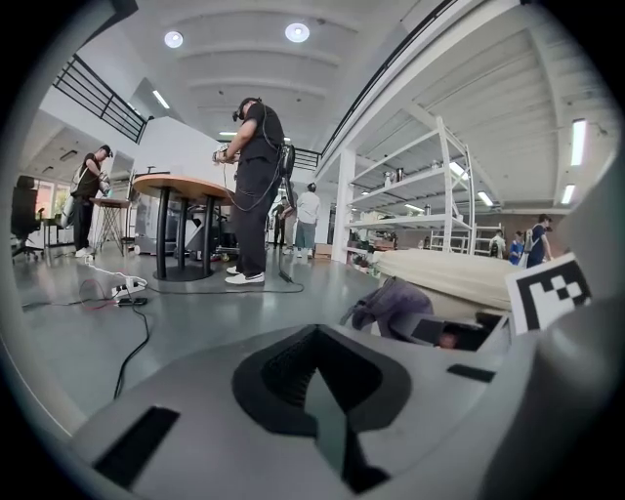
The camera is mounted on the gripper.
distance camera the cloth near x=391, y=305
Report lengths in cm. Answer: Approx. 14.8 centimetres
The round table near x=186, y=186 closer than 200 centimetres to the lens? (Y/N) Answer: Y
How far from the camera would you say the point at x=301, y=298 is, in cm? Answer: Approx. 100.3 centimetres
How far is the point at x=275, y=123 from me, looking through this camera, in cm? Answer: Approx. 93.8 centimetres
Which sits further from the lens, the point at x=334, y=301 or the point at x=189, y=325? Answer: The point at x=334, y=301
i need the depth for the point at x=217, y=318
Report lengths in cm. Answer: Approx. 60.2 centimetres
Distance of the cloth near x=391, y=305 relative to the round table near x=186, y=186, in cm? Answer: Approx. 129.8 centimetres
